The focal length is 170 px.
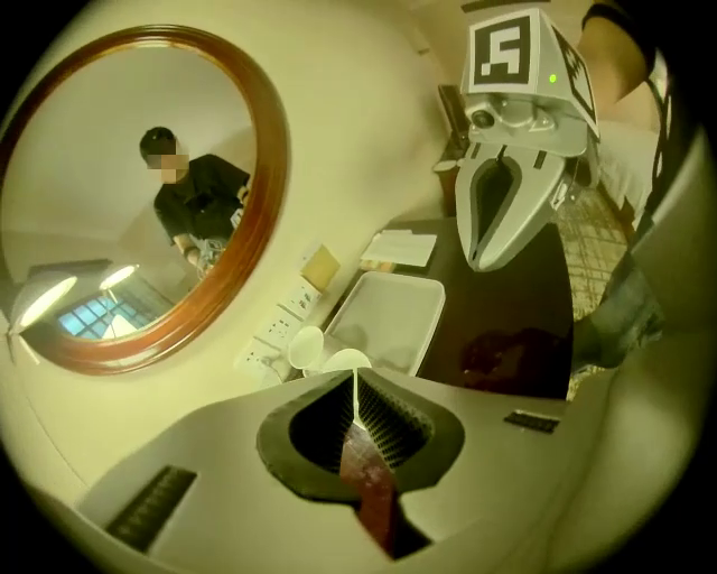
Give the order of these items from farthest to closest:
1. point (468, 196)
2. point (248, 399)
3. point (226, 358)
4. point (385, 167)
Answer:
point (385, 167) > point (226, 358) > point (468, 196) > point (248, 399)

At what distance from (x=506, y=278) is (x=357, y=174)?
0.518m

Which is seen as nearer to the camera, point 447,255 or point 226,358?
point 226,358

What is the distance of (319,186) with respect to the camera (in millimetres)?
420

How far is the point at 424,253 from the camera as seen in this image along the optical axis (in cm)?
42.6

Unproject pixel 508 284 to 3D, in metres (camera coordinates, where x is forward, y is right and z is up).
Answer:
(0.281, 0.314, -0.001)

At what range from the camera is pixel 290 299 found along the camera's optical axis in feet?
1.338

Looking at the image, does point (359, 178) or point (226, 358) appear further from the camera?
point (359, 178)

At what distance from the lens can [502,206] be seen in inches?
3.70

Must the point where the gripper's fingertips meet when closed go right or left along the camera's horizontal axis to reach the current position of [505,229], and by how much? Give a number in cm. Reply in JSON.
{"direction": "right", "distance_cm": 9.7}

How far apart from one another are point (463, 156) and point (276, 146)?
1219mm

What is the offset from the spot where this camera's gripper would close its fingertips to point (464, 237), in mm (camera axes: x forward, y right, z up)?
(16, 84, 93)

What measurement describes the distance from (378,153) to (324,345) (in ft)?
2.244

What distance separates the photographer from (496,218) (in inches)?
3.89

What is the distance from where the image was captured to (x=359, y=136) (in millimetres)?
477

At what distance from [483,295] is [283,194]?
49.7 centimetres

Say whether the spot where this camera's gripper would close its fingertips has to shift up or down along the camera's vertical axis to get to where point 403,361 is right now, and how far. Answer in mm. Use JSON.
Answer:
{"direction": "down", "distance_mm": 91}

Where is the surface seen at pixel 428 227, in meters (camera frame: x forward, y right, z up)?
(0.507, 0.234, 0.183)

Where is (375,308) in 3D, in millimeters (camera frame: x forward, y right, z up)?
(401, 47, -61)

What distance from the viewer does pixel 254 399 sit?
0.064 meters

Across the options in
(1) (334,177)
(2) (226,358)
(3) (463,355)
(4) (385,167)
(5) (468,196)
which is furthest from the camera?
(4) (385,167)

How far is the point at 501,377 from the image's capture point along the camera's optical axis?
200mm

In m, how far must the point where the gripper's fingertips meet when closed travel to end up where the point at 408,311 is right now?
0.267

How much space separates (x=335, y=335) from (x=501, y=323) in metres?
0.357

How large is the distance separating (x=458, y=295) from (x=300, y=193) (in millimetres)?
443

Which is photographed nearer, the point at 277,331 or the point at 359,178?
the point at 277,331

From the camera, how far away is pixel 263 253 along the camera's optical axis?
35.1 centimetres
